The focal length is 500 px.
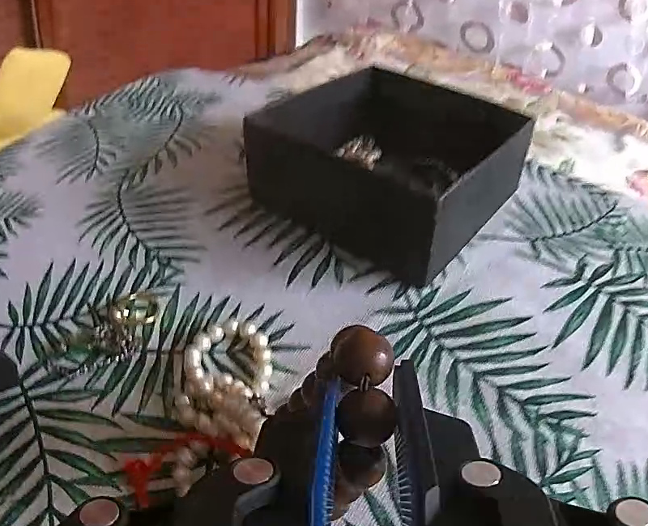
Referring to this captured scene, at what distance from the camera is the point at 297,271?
0.847 feet

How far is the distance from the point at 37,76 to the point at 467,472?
72.6 centimetres

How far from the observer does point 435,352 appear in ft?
0.710

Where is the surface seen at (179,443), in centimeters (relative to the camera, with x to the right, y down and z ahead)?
(-5.7, 7.0, 18.0)

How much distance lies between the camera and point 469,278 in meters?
0.252

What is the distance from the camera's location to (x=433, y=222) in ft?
0.714

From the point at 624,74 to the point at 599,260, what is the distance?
1.889 m

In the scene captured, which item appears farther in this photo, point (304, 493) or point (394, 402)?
point (394, 402)

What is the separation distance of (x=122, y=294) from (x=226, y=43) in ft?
3.906

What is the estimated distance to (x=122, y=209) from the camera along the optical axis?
11.89 inches

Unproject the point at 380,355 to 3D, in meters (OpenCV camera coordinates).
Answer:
(0.013, 0.022, 0.115)

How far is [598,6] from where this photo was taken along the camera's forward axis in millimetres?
1547

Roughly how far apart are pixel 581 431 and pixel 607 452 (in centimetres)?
1.5

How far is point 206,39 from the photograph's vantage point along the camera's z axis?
1.185m

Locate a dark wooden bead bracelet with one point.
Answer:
(367, 413)

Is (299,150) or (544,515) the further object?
(299,150)

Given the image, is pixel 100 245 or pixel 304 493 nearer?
pixel 304 493

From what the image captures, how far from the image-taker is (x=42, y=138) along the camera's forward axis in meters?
0.386
